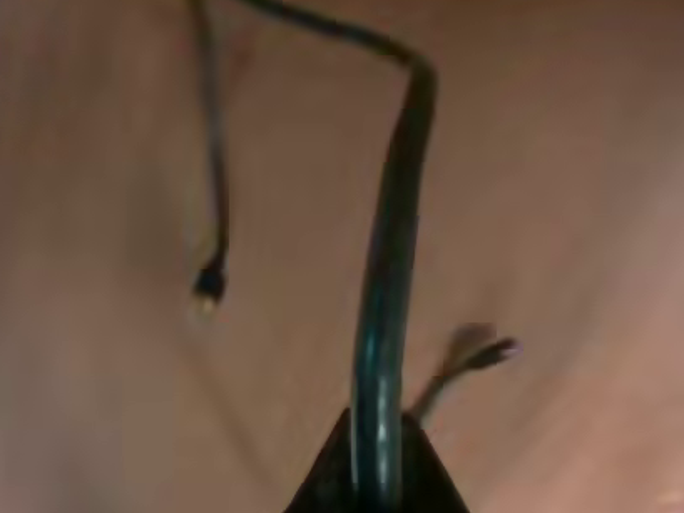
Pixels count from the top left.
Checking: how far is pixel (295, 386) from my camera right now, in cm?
32.9 cm.
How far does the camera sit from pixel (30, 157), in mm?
369 mm.
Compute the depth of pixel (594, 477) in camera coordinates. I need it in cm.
27.6 cm.
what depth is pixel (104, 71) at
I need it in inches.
13.4 in.
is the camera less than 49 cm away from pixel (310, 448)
Yes.
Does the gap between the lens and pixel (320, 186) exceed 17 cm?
Yes.
